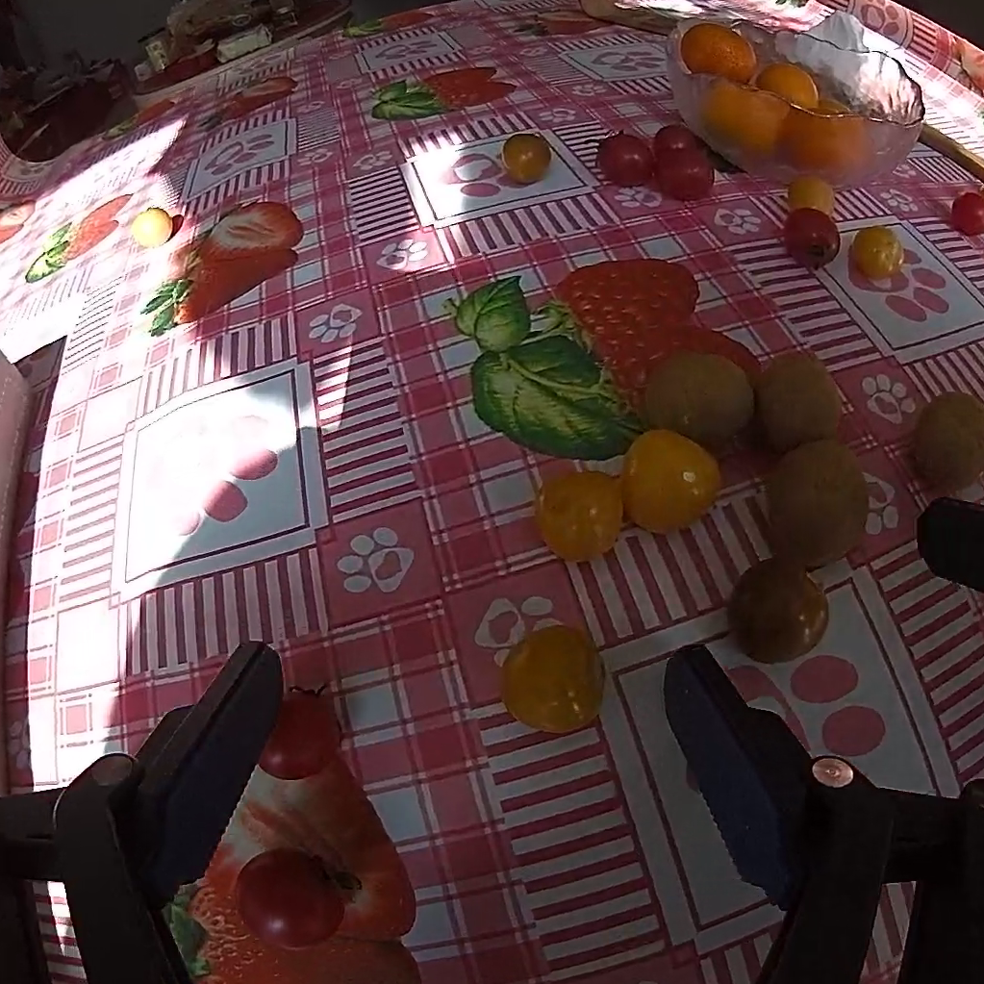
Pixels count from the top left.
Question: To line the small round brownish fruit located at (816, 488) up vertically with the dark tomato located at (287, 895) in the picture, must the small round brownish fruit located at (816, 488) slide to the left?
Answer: yes

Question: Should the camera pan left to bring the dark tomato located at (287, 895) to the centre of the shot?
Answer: yes

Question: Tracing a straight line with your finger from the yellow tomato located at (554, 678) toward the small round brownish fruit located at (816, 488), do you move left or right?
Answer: right

